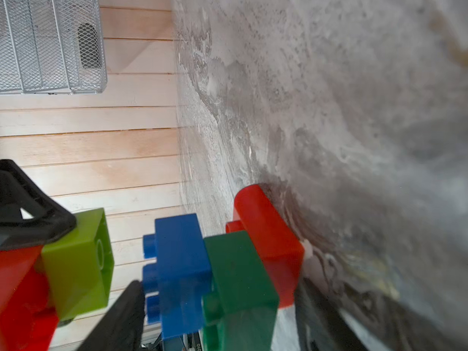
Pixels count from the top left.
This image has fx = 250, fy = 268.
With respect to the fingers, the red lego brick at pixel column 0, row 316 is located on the left.
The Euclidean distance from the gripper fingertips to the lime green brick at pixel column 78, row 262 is 0.056 metres.
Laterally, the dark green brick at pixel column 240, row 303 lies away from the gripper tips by 0.005 metres to the right.
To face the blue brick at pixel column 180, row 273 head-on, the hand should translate 0.015 metres to the left and 0.013 metres up.
